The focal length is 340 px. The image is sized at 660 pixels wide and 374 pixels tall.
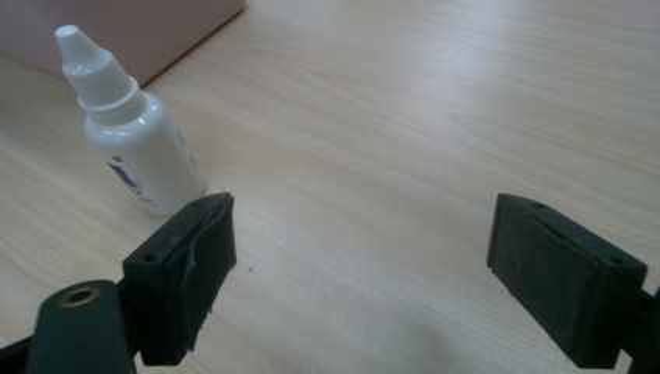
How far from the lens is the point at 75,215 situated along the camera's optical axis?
0.161 metres

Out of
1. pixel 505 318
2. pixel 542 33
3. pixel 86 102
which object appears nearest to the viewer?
pixel 86 102

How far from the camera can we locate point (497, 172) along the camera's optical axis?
0.183 metres

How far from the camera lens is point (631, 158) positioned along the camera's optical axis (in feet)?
0.629

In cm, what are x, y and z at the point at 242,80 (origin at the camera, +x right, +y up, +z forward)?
(-5.8, 7.1, 22.5)

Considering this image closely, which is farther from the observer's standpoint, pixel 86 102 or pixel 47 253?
pixel 47 253

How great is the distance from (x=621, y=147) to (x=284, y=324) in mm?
214

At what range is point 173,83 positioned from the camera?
223 millimetres

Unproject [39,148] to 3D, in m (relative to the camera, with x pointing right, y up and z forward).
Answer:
(-0.161, 0.021, 0.186)

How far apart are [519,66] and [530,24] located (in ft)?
0.219

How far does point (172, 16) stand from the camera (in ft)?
0.740

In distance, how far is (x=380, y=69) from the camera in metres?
0.236

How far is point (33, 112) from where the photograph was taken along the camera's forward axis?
202 millimetres

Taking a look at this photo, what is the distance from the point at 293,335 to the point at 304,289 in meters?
0.019

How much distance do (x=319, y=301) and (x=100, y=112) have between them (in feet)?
0.351

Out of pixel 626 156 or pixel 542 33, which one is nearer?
pixel 626 156

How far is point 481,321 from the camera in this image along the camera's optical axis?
13.6cm

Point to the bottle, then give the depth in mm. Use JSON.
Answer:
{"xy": [133, 133], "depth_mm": 123}
